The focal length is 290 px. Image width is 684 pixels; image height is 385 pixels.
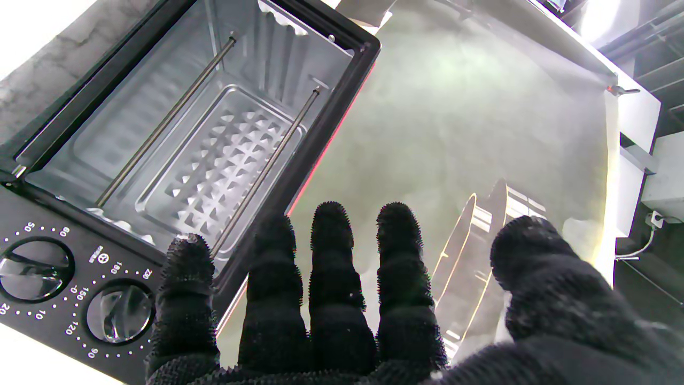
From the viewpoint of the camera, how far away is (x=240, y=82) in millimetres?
411

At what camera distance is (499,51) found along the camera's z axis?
40.46 inches

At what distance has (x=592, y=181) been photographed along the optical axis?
36.38 inches

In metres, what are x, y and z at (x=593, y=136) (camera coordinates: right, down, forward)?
(0.905, -0.210, 1.010)

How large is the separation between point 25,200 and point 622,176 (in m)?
2.77

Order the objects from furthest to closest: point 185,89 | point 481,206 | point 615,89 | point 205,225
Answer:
point 615,89 → point 481,206 → point 205,225 → point 185,89

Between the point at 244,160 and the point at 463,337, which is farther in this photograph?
the point at 463,337

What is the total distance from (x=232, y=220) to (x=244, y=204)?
0.123ft

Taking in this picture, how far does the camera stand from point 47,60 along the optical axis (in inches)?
7.73

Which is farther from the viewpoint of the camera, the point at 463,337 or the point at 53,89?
the point at 463,337

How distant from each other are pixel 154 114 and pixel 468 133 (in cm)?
79.5

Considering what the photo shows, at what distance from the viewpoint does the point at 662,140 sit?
6.404ft

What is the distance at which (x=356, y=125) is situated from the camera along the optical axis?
767 millimetres

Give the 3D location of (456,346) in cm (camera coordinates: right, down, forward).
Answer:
(26.1, 32.5, 63.0)

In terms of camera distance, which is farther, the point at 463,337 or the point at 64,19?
the point at 463,337

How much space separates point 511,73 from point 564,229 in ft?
1.81

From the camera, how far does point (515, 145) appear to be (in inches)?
34.74

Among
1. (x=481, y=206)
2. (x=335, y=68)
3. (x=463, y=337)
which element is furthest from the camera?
(x=481, y=206)

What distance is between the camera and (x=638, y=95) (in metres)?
1.98

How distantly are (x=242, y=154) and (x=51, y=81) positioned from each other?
21.1 cm

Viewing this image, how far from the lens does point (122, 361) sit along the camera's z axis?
17.7 centimetres

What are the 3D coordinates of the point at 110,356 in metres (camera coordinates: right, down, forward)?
(-0.137, 0.098, 0.176)

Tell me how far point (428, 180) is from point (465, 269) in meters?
0.23
